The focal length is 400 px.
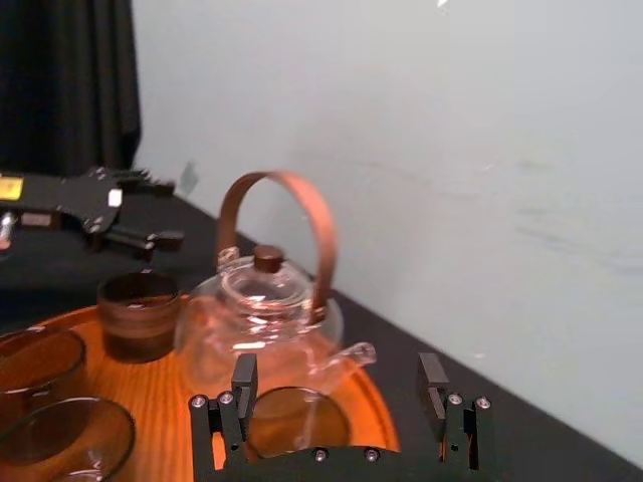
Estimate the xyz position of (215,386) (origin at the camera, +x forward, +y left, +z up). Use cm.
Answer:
(29.6, 8.1, -10.4)

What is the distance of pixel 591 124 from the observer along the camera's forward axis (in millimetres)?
334

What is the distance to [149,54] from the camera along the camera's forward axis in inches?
33.75

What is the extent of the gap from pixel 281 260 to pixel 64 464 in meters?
0.192

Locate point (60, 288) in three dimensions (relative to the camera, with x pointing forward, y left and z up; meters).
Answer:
(0.442, 0.296, -0.047)

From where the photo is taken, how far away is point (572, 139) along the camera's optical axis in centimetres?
34.4

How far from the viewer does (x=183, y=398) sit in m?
0.319

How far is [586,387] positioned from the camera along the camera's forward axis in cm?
36.3

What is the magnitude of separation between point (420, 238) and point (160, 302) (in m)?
0.290

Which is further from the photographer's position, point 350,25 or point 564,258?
point 350,25

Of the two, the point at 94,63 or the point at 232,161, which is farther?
the point at 94,63

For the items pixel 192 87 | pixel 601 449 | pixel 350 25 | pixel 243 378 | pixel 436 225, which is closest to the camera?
pixel 243 378

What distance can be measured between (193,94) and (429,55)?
1.644ft

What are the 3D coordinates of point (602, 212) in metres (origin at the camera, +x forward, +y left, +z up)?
(0.336, -0.239, 0.030)

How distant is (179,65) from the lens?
778 millimetres

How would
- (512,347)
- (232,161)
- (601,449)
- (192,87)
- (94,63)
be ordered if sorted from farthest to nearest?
(94,63)
(192,87)
(232,161)
(512,347)
(601,449)

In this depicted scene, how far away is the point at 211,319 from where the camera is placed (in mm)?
303

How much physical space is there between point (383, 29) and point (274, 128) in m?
0.222

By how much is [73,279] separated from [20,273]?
0.198 ft

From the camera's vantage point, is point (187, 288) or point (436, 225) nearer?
point (436, 225)

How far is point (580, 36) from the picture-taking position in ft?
1.084

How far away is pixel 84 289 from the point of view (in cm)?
44.8

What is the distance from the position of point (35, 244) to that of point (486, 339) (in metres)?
0.585
